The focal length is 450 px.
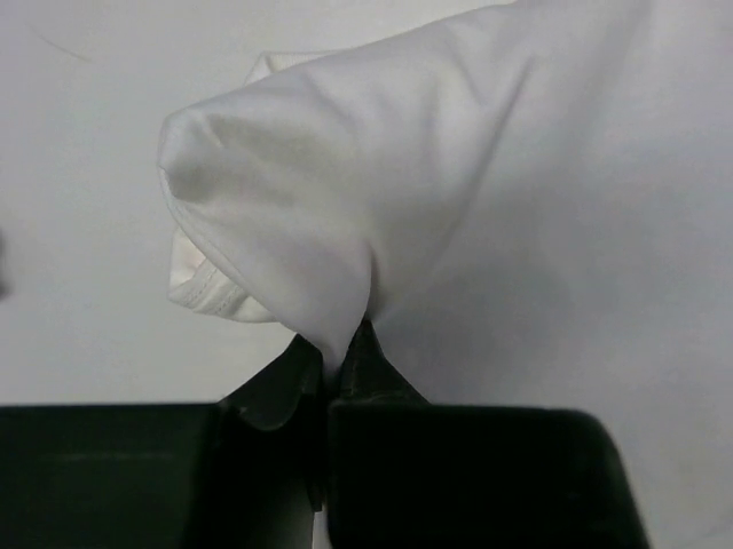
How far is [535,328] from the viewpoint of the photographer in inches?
7.75

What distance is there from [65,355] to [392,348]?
21.1 centimetres

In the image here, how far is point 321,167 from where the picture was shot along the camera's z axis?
140mm

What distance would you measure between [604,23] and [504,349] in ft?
0.431

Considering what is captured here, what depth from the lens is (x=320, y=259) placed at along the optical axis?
146 millimetres

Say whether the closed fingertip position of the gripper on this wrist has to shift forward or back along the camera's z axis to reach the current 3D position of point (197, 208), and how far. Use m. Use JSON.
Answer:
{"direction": "back", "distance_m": 0.023}

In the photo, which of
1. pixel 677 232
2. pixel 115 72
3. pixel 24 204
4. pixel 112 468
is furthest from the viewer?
pixel 24 204

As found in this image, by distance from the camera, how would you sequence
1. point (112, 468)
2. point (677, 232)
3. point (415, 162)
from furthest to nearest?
point (677, 232) > point (415, 162) > point (112, 468)

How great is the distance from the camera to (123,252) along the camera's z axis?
0.805ft

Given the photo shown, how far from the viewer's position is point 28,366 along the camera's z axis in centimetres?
28.0

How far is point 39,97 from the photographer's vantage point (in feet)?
0.786

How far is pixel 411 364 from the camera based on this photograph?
189 mm

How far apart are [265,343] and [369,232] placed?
107 mm

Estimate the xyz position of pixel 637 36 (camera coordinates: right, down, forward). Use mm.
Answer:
(105, -91, 166)

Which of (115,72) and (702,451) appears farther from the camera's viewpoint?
(115,72)

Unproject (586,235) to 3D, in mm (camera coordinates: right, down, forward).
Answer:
(96, -18, 188)

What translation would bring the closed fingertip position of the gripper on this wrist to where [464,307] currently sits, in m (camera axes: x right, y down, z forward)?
(0.050, -0.005, 0.038)

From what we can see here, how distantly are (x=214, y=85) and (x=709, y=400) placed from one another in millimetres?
261

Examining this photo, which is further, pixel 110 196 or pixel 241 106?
pixel 110 196

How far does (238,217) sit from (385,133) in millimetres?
54

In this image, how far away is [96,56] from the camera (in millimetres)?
227

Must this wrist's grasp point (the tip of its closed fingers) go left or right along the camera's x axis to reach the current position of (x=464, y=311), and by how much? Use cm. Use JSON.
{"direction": "right", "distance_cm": 5.0}

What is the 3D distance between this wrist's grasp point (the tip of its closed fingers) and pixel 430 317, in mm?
50

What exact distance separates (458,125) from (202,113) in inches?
3.33

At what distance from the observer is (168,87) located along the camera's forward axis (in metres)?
0.220

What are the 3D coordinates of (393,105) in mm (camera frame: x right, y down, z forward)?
(11, -55, 143)

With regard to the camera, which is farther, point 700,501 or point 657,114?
point 700,501
